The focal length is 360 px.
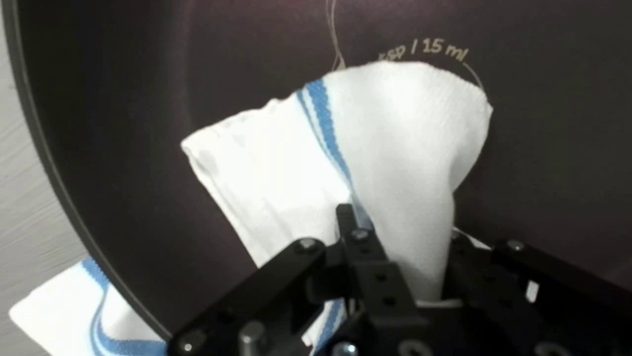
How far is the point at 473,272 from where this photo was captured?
0.10 m

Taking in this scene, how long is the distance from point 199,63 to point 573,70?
0.17m

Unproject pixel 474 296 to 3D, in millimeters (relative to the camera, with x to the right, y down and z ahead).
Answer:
(41, 31, 95)

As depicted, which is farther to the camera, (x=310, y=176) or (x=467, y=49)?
(x=310, y=176)

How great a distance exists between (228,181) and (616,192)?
0.595 feet

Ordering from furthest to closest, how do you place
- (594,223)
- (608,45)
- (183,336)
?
(594,223), (608,45), (183,336)

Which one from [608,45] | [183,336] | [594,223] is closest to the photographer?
[183,336]

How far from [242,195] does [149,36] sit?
9.4 cm

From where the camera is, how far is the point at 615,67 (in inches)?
5.53

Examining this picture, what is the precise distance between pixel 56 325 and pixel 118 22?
216 mm

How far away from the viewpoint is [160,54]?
0.632ft

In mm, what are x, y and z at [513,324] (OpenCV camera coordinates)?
(43, 32, 80)

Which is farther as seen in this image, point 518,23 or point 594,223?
point 594,223

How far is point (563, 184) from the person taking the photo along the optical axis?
162 millimetres

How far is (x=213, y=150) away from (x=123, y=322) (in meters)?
0.13

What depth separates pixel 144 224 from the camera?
197mm

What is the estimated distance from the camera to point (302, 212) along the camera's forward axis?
185mm

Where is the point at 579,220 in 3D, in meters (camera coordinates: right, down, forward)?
(0.120, 0.019, 0.167)

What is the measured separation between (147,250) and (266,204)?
2.68 inches

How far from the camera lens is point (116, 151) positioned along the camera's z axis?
19.1 cm

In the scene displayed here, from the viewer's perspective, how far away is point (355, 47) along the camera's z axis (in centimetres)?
16.3

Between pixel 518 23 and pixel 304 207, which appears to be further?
pixel 304 207

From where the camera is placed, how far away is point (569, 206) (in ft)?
0.54
